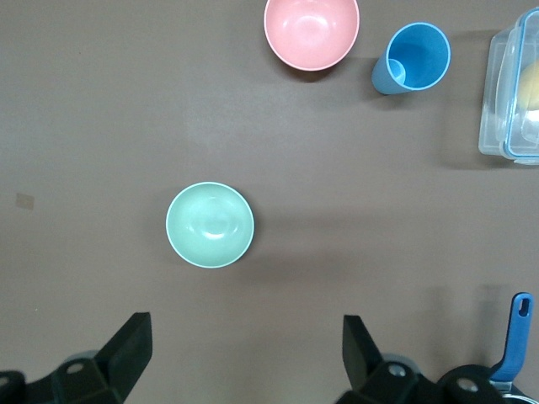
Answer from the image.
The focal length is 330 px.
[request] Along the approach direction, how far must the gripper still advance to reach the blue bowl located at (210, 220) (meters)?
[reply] The blue bowl is 0.381 metres ahead.
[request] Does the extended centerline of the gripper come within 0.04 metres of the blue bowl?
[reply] No.
